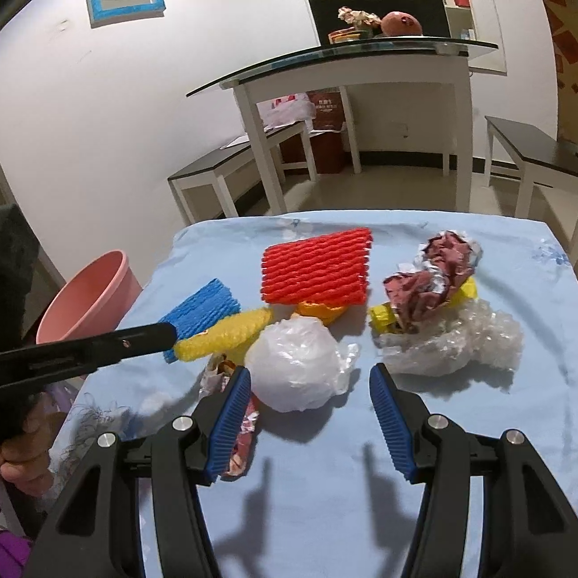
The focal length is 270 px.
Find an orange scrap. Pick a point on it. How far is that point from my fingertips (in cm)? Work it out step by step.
Where the fingertips would meet: at (314, 377), depth ≈ 12.9 cm
Orange scrap: at (319, 309), depth ≈ 20.0 cm
Ahead = object depth - fingertip depth = 20.0 - 12.9 = 7.1 cm
Right of the fingertips ≈ 0.4 cm
Down from the fingertips ≈ -3.1 cm
Distance = sqrt(ahead^2 + right^2 + down^2) = sqrt(7.1^2 + 0.4^2 + (-3.1)^2) = 7.8 cm
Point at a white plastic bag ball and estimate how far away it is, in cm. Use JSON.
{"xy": [299, 363], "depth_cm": 14.3}
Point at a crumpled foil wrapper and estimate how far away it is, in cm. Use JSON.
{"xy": [436, 276], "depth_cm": 14.6}
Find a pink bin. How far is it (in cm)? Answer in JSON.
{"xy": [92, 294], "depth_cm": 40.6}
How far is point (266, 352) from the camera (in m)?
0.15
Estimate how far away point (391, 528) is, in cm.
10.6
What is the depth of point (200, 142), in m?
1.15
